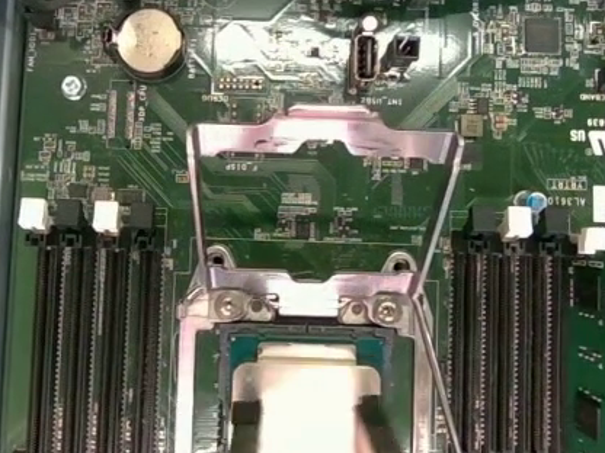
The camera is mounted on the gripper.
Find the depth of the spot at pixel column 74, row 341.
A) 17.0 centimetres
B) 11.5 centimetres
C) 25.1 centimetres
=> A
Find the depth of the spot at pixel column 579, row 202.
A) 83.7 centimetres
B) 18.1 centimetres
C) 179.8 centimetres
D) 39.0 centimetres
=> B
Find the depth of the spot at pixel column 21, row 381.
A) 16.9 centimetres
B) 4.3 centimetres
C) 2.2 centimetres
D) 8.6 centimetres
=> A
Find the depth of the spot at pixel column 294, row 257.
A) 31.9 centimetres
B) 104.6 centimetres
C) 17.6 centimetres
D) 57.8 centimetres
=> C
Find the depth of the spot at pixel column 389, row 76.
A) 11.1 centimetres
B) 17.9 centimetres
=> B
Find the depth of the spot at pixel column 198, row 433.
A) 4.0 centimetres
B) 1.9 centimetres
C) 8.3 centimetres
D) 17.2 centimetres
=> D
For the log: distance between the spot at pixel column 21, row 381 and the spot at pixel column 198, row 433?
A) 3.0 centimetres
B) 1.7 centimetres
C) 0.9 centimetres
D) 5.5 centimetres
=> D
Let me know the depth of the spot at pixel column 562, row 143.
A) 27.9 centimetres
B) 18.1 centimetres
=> B
